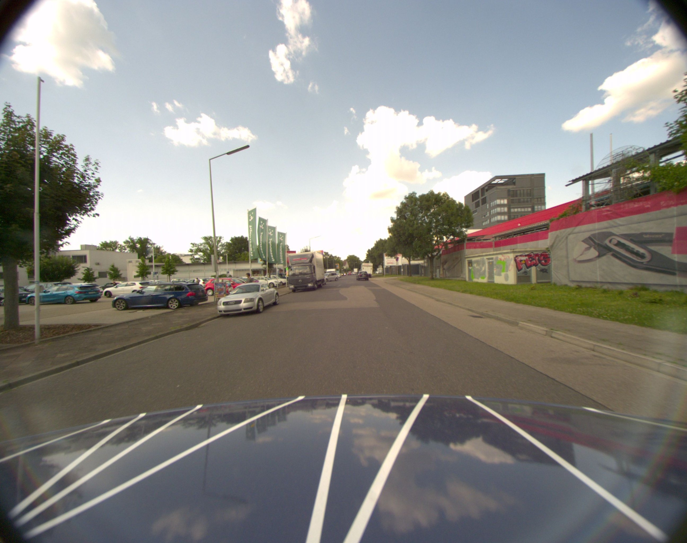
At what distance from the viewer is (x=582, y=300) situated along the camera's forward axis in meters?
10.1

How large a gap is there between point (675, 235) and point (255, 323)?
16.0 metres

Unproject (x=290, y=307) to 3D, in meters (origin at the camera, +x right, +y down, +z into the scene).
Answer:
(-2.78, 1.70, 12.31)

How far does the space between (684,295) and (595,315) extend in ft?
16.2

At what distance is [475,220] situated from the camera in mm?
25952

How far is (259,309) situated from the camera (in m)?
10.5

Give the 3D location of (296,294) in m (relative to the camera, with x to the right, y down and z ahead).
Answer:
(-4.03, 1.72, 20.04)

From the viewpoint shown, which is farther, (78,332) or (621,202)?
(621,202)

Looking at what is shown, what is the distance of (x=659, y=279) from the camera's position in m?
9.58

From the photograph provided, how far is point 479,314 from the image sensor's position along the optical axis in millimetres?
9584

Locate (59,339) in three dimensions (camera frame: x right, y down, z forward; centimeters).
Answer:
(-924, 211, 780)

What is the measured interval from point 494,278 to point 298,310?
59.0 ft

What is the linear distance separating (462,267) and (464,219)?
5.33 metres

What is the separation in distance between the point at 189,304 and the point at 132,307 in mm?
2938

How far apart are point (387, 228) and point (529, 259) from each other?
1529 centimetres

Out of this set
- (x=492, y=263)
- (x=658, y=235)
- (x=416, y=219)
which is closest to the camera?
(x=658, y=235)

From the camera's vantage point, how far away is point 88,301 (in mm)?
18180

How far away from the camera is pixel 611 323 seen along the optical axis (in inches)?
261

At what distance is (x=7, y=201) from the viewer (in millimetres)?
7278

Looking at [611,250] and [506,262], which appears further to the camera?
[506,262]

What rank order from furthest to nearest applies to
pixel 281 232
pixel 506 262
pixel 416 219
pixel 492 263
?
pixel 281 232 > pixel 416 219 > pixel 492 263 > pixel 506 262

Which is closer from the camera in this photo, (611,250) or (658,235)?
(658,235)

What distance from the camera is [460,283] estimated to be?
23.8m
